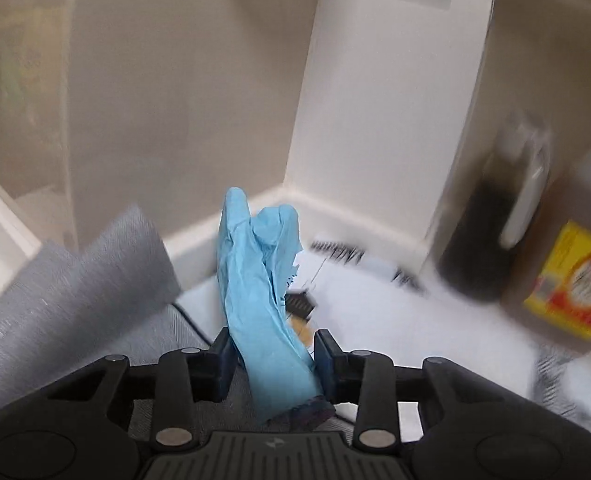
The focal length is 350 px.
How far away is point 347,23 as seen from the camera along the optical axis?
0.823 ft

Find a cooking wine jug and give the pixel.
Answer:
[589, 267]

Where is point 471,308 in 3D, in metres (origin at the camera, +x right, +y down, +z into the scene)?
(0.157, 0.059, 0.275)

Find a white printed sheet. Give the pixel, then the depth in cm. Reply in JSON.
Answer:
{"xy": [426, 323], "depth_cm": 25.8}

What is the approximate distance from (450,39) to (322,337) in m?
0.24

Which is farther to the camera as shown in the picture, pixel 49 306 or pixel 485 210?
pixel 485 210

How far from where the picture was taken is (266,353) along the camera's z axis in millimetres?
125

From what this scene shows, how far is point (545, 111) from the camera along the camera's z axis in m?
0.30

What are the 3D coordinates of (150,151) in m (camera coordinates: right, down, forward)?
(-0.082, -0.051, 0.181)

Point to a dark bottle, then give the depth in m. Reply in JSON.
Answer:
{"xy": [491, 221], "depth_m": 0.293}

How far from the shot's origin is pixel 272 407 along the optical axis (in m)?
0.12

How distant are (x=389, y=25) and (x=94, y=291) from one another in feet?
0.93

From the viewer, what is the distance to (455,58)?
0.23m

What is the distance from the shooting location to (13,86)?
0.442ft

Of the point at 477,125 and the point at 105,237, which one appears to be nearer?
the point at 105,237

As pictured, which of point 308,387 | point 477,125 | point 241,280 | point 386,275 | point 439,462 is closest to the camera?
point 439,462

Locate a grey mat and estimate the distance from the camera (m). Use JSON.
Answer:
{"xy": [67, 305], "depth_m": 0.141}

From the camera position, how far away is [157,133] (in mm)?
181

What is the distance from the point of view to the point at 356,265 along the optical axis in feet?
1.00

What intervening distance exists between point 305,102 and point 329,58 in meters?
0.05

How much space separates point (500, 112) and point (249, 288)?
0.36 meters
